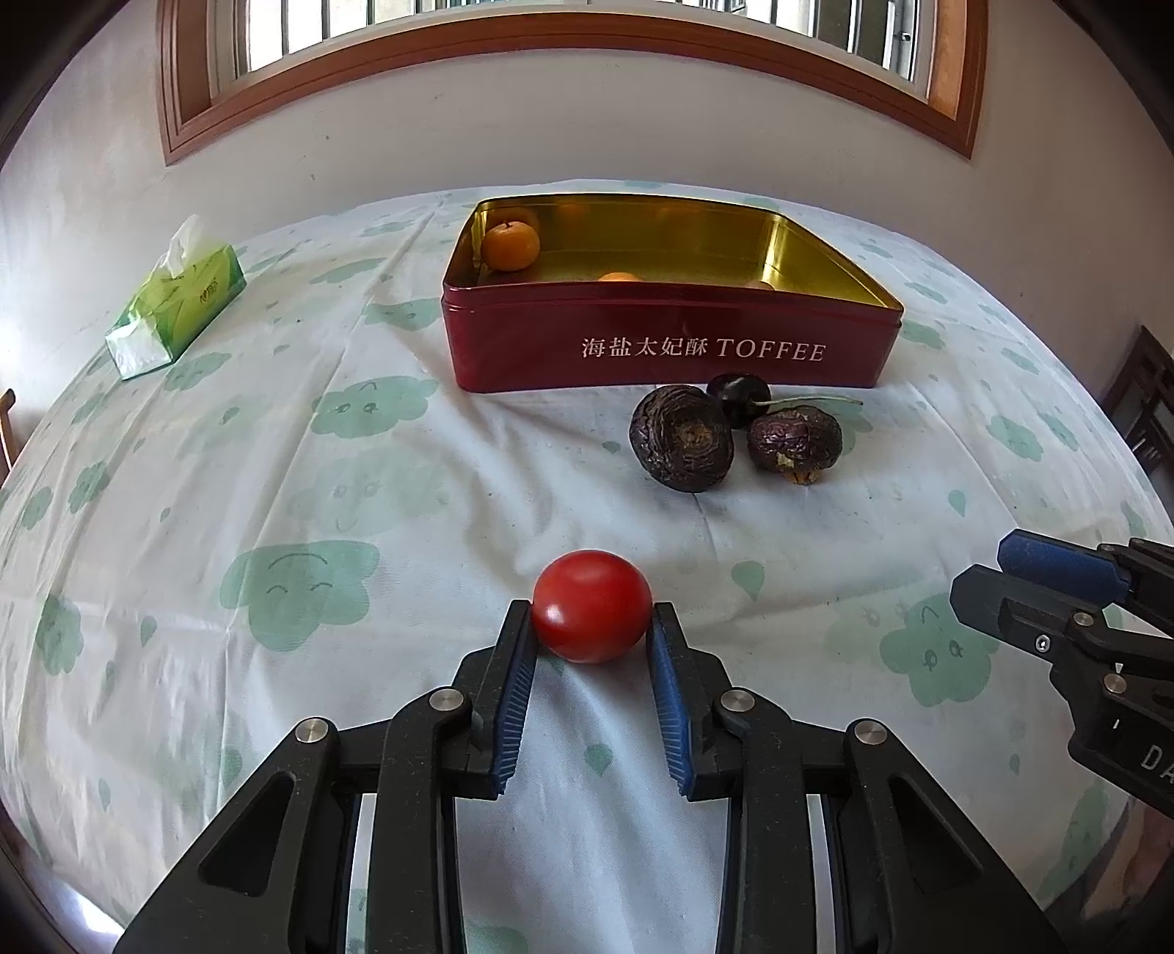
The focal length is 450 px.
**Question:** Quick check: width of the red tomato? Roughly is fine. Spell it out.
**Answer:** three centimetres

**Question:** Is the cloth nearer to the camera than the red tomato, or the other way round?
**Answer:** the red tomato

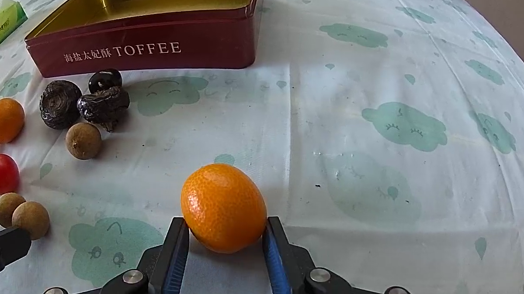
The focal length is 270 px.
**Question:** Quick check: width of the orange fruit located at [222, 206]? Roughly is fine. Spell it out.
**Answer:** three centimetres

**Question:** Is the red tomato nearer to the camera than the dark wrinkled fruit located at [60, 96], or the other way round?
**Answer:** the red tomato

